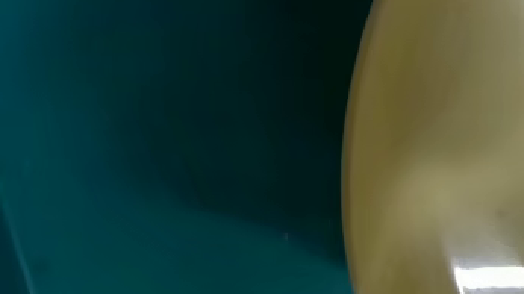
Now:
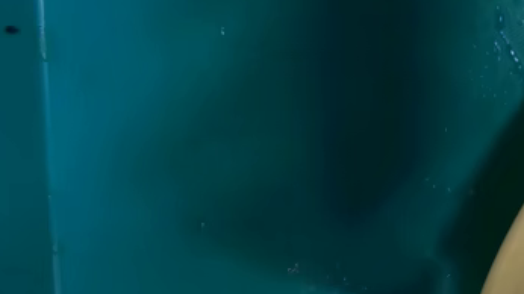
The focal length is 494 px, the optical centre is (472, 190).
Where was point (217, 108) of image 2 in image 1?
out of view
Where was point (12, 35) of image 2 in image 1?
out of view
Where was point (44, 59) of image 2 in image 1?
out of view
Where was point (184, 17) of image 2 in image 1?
out of view
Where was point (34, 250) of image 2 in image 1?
out of view
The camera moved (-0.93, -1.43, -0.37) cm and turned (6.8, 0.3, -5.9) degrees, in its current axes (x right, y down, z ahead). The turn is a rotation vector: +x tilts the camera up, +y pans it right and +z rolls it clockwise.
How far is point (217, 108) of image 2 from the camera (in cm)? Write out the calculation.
Same point in image 1: out of view, so can't triangulate
Depth ~ 9.0 cm
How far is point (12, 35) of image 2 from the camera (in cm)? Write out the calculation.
Same point in image 1: out of view, so can't triangulate
Depth ~ 8.4 cm
